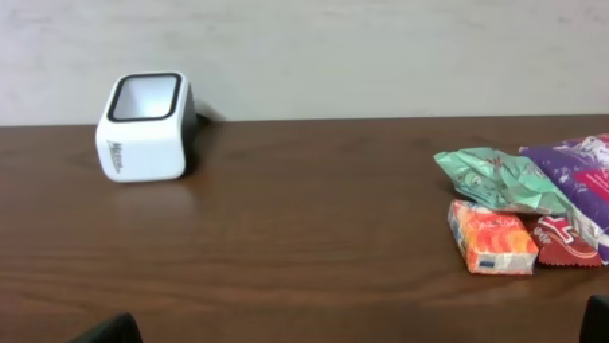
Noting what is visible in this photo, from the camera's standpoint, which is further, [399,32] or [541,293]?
[399,32]

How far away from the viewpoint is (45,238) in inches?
16.52

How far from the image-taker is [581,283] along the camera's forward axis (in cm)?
31.3

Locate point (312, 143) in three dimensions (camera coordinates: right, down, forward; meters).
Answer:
(0.012, -0.035, 0.554)

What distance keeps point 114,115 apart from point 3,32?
0.24m

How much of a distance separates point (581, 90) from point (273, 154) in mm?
429

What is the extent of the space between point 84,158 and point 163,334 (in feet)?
1.07

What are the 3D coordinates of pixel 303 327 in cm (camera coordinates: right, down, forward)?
(0.0, 10.9, 30.3)

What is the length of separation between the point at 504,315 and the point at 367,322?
3.88 inches

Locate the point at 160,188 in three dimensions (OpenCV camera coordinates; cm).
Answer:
(-15.1, 1.9, 48.2)

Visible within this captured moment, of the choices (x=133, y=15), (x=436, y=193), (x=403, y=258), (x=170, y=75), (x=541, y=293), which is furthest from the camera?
(x=133, y=15)

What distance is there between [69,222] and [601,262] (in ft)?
1.55

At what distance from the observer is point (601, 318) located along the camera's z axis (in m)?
0.08

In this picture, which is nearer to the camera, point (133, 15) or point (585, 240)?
point (585, 240)

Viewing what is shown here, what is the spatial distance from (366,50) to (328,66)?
0.05 meters

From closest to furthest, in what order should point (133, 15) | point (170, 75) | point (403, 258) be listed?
point (403, 258) < point (170, 75) < point (133, 15)

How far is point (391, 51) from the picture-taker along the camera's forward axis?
0.56 m

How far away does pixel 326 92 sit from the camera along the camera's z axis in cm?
59.7

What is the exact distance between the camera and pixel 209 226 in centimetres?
41.7

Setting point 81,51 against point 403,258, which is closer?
point 403,258

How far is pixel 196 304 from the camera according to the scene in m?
0.33

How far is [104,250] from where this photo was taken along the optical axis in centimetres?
39.7

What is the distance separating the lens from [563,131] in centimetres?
54.1
